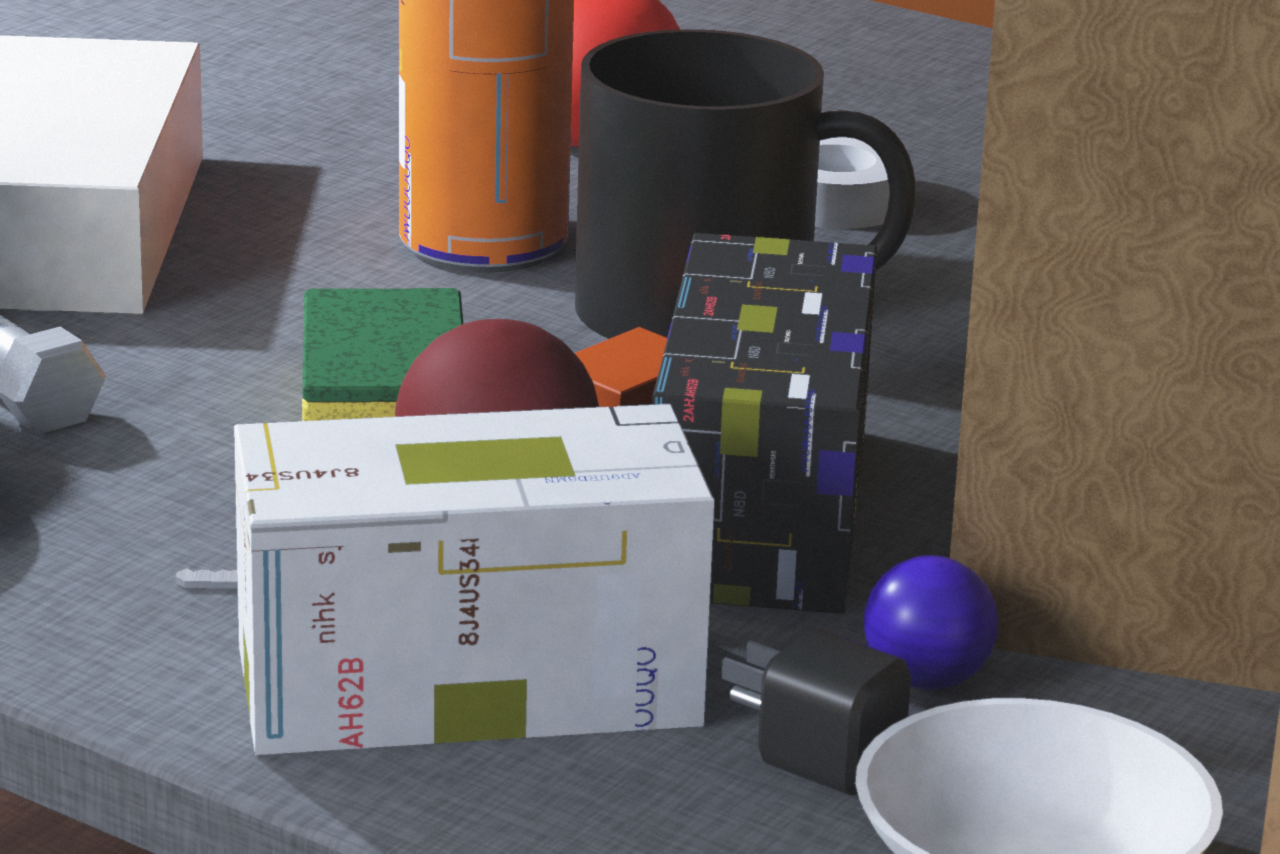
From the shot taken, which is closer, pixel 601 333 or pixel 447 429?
pixel 447 429

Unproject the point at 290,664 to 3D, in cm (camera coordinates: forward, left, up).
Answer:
(93.1, 9.8, -6.7)

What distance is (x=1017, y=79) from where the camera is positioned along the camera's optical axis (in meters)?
0.938

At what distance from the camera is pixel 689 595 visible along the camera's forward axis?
94.5 centimetres

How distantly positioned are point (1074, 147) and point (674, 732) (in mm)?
204

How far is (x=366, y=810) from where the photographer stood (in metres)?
0.918

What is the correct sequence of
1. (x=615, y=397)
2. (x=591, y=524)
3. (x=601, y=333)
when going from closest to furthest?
1. (x=591, y=524)
2. (x=615, y=397)
3. (x=601, y=333)

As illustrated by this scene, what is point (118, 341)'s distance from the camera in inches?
47.31

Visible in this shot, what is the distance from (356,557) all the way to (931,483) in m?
0.265

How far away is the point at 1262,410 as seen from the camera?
960 mm

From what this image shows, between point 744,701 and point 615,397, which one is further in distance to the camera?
point 615,397

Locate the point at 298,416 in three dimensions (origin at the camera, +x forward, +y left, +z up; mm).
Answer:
(1149, 118, 4)

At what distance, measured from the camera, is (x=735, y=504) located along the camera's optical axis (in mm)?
1018

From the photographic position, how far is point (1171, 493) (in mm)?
978

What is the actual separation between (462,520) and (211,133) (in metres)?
0.518

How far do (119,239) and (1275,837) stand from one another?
54.7 centimetres

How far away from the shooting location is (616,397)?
1.135 m
